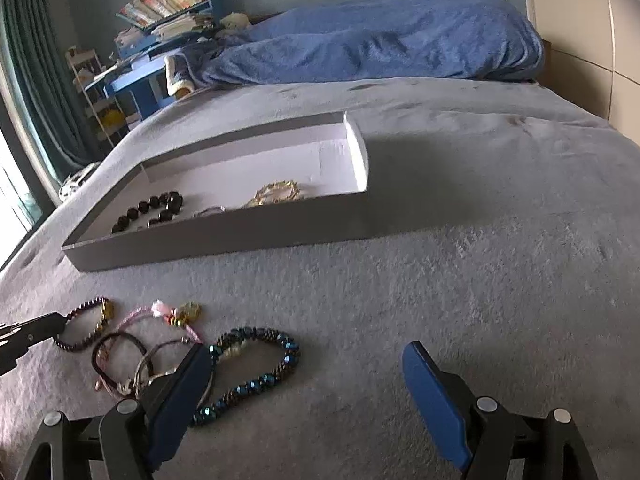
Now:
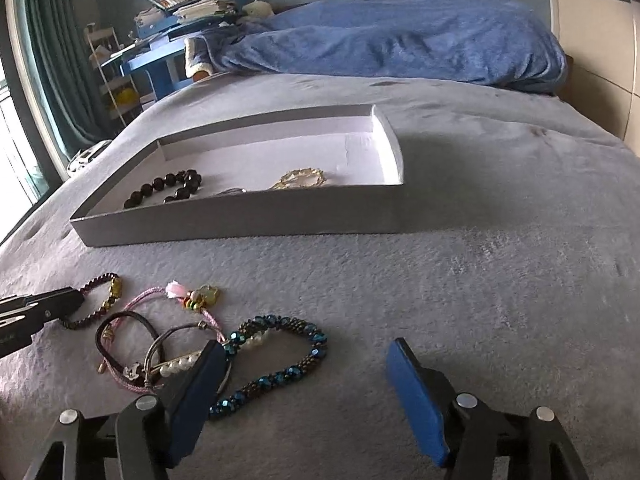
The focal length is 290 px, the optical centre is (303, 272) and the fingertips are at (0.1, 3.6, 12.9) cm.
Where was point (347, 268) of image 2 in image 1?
[318, 277]
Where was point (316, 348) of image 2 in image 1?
[288, 356]
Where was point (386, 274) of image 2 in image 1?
[356, 280]
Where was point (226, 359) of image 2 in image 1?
[207, 370]
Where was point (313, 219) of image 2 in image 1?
[287, 231]
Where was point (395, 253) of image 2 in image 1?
[366, 258]
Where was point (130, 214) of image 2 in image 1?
[117, 239]
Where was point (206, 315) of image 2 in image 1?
[188, 330]
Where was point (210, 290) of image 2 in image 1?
[192, 307]
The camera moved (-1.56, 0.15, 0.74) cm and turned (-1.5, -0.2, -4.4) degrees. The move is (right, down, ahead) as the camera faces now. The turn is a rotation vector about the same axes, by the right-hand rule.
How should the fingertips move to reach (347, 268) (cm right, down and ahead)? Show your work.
Match in image 1: (318, 277)
Lens distortion: small
Corrected for the turn = (318, 277) rotated by (1.5, 0.2, 4.4) degrees = (319, 271)
Parallax in x = 319 - 347 = -28 px
Pixels from centre = 319 - 303 = 16 px
Depth = (focal length * move right - pixels from centre * move ahead) / parallax = (290 * (-1.56) - 16 * 0.74) / (-28) = (-452.4 - 11.84) / (-28) = -464.24 / (-28) = 16.6 cm
Right of the camera = (x - centre x) * depth / focal length = (347 - 303) * 16.6 / 290 = 2.5 cm
Down from the camera = (y - centre y) * depth / focal length = (268 - 272) * 16.6 / 290 = -0.2 cm
Offset = (right, down, depth) - fingertips = (2.5, -0.2, 16.6) - (0.1, 3.6, 12.9) = (2.4, -3.8, 3.7) cm
Between the fingers? no
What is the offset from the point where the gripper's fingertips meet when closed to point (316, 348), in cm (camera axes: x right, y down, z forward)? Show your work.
Match in image 1: (288, 356)
Lens distortion: small
Corrected for the turn = (288, 356) rotated by (1.5, 0.2, 4.4) degrees = (283, 346)
Parallax in x = 283 - 316 = -33 px
Pixels from centre = 283 - 303 = -20 px
Depth = (focal length * move right - pixels from centre * move ahead) / parallax = (290 * (-1.56) - (-20) * 0.74) / (-33) = (-452.4 - (-14.8)) / (-33) = -437.6 / (-33) = 13.3 cm
Right of the camera = (x - centre x) * depth / focal length = (316 - 303) * 13.3 / 290 = 0.6 cm
Down from the camera = (y - centre y) * depth / focal length = (348 - 272) * 13.3 / 290 = 3.5 cm
Offset = (right, down, depth) - fingertips = (0.6, 3.5, 13.3) - (0.1, 3.6, 12.9) = (0.5, -0.1, 0.4) cm
Between the fingers? yes
